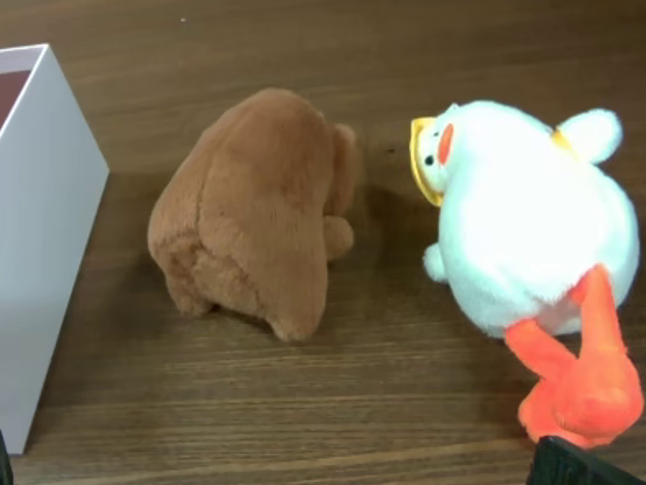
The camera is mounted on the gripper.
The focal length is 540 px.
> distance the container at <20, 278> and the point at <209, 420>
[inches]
4.2 inches
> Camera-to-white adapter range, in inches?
I can't answer that: there isn't a white adapter in the photo.
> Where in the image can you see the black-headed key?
This photo doesn't show any black-headed key.
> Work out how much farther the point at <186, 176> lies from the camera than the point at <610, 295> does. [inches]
The point at <186, 176> is farther by 1.3 inches.
